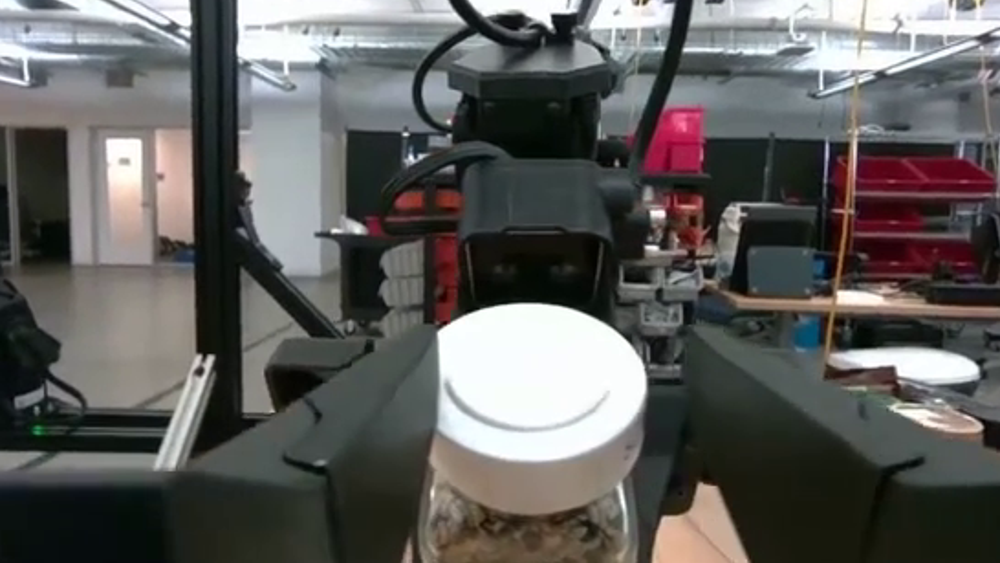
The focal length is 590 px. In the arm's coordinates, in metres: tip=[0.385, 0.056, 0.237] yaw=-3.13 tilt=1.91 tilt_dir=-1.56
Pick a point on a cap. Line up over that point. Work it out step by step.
Cap: pixel (539, 389)
Going straight down, the gripper lands at: (557, 384)
Gap right in the image ≈ -0.003 m
Gap up in the image ≈ -0.002 m
Image right, in the arm's axes = (cos(yaw), sin(yaw)) = (cos(-3.13), sin(-3.13)) = (-1.000, -0.012)
Image up, in the arm's axes = (-sin(yaw), cos(yaw)) = (0.012, -1.000)
Move = gap right · image right + gap up · image up = -0.003 · (-1.000, -0.012) + (-0.002) · (0.012, -1.000) = (0.003, 0.002) m
Goal = tip + move = (0.385, 0.056) + (0.003, 0.002) = (0.388, 0.058) m
Distance to move = √(0.003² + 0.002²) = 0.004 m
Lined up to begin with (within 0.02 m)? 0.004 < 0.02, so yes
